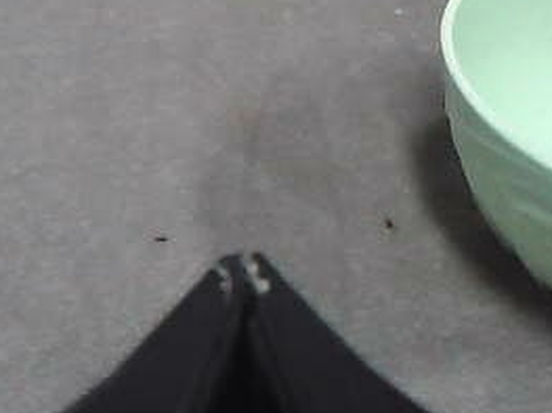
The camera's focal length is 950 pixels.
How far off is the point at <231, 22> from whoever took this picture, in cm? Around 40.7 cm
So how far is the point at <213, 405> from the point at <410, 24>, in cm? Around 32.3 cm
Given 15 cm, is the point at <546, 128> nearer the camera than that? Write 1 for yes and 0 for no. 0
